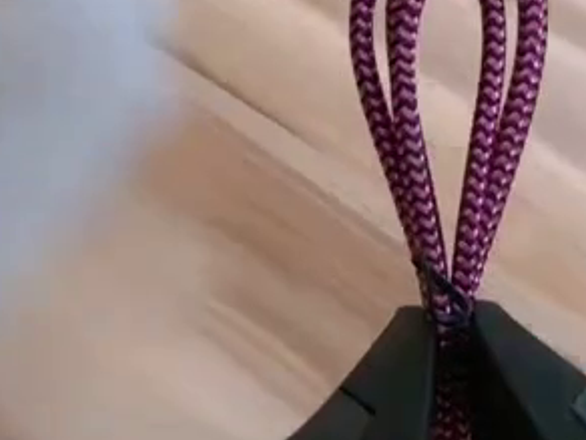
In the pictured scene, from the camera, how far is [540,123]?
0.233 metres

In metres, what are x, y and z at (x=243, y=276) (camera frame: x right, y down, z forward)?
(-0.015, 0.019, 0.221)

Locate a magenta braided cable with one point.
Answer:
(452, 97)

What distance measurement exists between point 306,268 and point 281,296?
12 millimetres

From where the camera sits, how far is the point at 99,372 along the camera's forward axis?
0.702ft

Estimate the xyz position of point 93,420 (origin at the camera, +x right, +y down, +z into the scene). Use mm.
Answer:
(-60, 61, 208)

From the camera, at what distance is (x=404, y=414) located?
2.63 inches

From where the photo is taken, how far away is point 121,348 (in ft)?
0.711

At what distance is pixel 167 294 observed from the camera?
0.728ft

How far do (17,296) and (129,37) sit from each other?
0.108 metres

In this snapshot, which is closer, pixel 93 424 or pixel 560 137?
pixel 93 424

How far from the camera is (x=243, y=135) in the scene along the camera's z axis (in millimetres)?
243

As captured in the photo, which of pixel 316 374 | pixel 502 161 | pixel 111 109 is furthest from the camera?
pixel 111 109

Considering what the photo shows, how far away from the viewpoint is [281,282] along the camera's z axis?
0.219 m

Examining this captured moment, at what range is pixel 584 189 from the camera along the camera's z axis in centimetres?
22.1

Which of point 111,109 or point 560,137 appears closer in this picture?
point 560,137

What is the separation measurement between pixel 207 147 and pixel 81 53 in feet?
0.226

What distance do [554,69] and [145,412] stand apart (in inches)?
7.51
